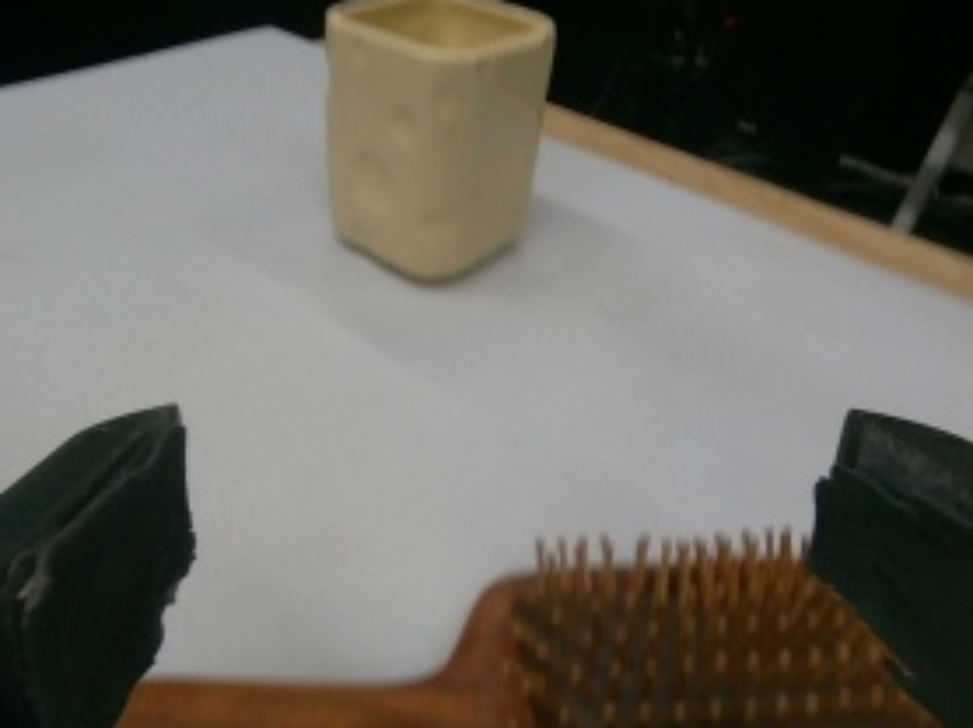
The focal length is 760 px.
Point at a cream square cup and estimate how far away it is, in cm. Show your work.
Position in the image: (425, 173)
Endpoints: (330, 136), (537, 136)
Size in pixels = 537 - 330 = 207 px
Real size ≈ 9.6 cm
Distance from the camera = focal length × real size / size in pixels = 760 × 9.6 / 207 = 35.2 cm
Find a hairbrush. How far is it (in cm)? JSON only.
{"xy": [659, 691], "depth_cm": 18.7}
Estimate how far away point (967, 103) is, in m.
1.386
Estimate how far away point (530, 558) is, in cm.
25.4
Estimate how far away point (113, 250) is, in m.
0.384
